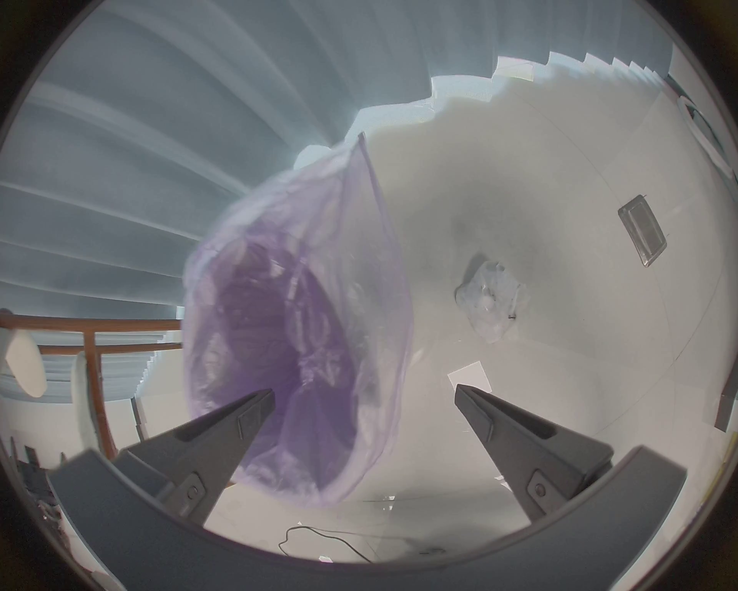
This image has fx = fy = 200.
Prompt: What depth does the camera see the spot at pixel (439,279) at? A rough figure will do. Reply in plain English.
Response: Around 31 centimeters.

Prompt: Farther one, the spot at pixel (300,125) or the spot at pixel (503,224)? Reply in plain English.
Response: The spot at pixel (300,125) is more distant.

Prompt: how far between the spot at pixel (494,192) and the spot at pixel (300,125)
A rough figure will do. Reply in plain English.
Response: It comes to 44 centimeters.

